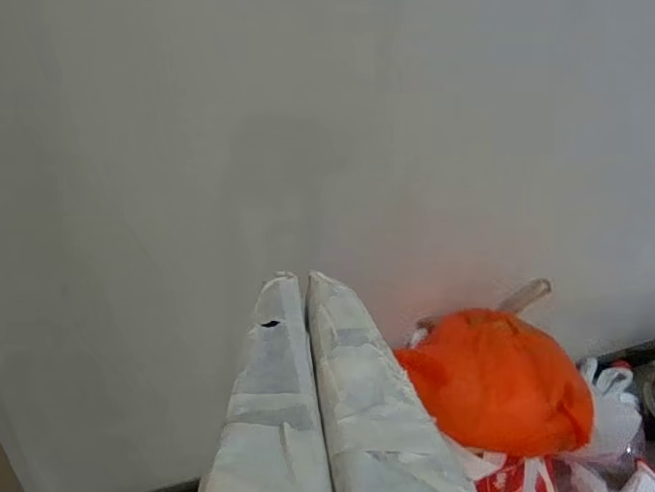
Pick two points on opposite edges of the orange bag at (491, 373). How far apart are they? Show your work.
Physical span ≈ 19.6 cm
Edges: (452, 314), (545, 454)
Span in pixels = √((545 − 452)² + (454 − 314)²) = 168 px
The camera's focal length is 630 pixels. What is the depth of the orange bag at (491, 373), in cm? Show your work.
Depth = focal length × physical span ÷ span in pixels = 630 × 19.6 ÷ 168 = 73.5 cm
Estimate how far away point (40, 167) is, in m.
0.53
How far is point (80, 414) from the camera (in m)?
0.75
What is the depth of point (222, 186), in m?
0.60
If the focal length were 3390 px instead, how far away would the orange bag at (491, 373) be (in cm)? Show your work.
Depth = focal length × physical span ÷ span in pixels = 3390 × 19.6 ÷ 168 = 395.5 cm
